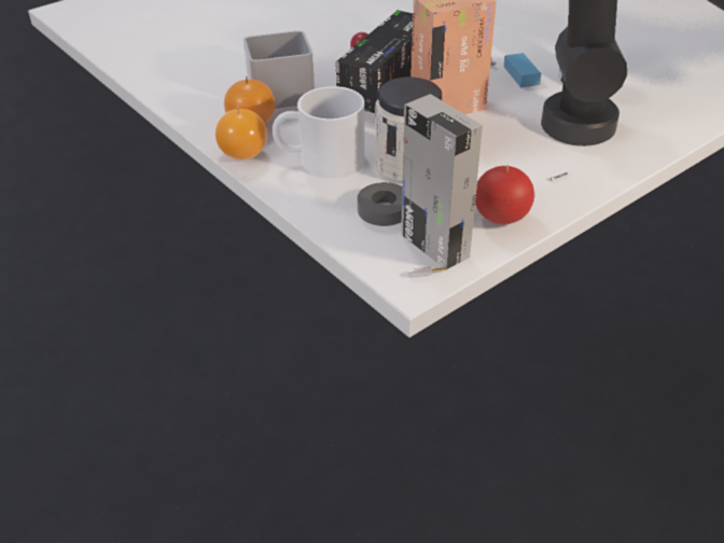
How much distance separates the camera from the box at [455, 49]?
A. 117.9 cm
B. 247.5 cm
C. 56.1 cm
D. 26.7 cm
A.
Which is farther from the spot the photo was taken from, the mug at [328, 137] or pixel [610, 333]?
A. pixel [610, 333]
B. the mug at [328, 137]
A.
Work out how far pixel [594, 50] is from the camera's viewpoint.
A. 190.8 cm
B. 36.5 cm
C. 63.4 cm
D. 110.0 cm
D.
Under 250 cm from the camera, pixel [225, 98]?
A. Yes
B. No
A.
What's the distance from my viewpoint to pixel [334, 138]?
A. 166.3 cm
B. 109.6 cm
B.
